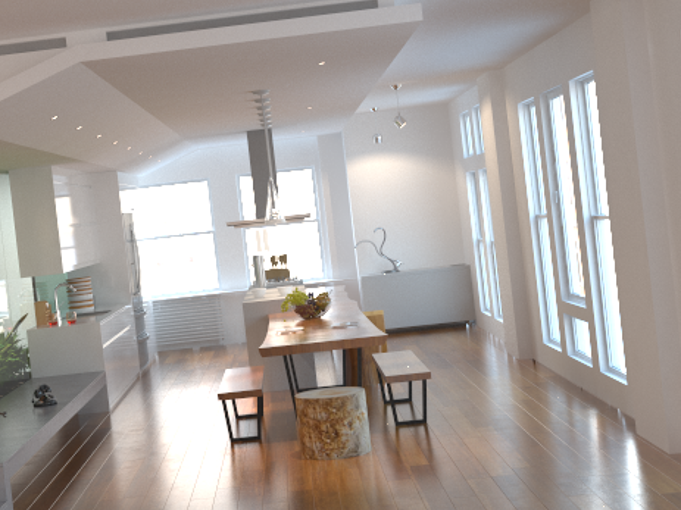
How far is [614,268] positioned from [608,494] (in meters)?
2.75

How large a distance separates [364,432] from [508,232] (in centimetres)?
431

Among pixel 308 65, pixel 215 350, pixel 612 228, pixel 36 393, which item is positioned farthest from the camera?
pixel 215 350

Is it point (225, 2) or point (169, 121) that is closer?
point (225, 2)

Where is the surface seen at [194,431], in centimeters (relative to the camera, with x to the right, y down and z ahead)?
(-113, 137, 1008)

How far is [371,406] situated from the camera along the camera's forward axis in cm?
1048

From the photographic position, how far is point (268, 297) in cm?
1223

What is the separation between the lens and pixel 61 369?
457 inches

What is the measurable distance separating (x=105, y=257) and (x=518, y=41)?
5.79 m

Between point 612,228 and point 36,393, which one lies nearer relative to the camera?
point 612,228

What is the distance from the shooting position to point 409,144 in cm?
1623

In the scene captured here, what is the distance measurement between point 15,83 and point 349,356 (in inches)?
221

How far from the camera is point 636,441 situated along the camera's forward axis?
26.7ft

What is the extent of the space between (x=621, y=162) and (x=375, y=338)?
207 centimetres

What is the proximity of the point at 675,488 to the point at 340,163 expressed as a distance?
401 inches

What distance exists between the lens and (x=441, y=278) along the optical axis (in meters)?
15.9

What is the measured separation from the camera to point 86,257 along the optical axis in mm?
12991

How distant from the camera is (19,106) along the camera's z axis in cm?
718

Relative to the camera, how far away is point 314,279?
1687cm

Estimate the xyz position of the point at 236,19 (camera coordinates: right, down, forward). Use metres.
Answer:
(-0.56, -1.26, 6.94)

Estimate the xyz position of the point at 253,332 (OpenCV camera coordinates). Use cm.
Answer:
(-79, 71, 1189)

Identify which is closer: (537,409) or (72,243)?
(537,409)

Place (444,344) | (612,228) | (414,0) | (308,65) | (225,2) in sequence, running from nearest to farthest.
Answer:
(225,2) → (414,0) → (308,65) → (612,228) → (444,344)
